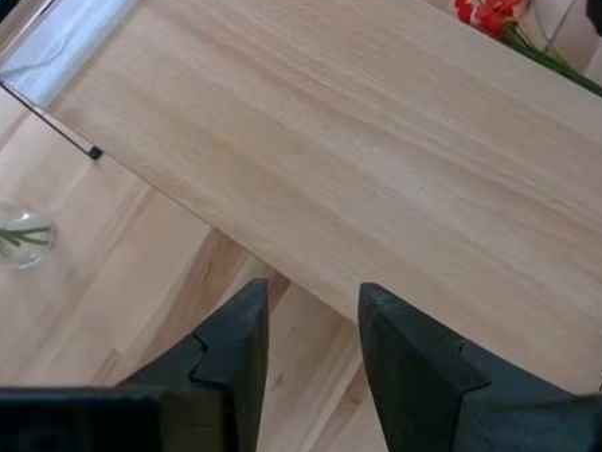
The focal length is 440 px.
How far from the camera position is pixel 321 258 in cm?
24.9

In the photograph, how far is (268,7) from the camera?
284 millimetres

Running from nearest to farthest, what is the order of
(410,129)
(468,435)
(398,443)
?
1. (468,435)
2. (398,443)
3. (410,129)

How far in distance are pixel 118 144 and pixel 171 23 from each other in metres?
0.09

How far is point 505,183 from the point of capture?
0.26 m

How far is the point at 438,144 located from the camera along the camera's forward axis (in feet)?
0.87

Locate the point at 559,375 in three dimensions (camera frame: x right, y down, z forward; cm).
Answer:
(13.6, 7.9, 23.4)

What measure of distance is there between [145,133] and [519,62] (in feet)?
0.77

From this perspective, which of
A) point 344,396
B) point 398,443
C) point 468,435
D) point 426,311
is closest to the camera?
point 468,435

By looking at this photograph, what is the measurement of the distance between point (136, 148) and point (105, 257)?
170mm

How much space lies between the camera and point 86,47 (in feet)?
0.90

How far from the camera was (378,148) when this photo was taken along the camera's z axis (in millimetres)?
263

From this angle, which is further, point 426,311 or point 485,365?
point 426,311

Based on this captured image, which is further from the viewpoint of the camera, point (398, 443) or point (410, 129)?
point (410, 129)

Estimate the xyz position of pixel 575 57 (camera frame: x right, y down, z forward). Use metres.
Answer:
(0.273, -0.168, 0.444)

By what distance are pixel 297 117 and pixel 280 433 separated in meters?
0.26

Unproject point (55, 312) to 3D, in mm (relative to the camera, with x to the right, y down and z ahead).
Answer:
(-221, 78, 380)

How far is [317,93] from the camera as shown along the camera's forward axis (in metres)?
0.27

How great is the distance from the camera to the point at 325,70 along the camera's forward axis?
0.27 metres

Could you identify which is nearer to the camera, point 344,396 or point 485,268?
point 485,268

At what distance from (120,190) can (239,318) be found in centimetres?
36.6

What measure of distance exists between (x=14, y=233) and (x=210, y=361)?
1.238 ft

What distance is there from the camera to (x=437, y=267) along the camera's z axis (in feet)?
0.81
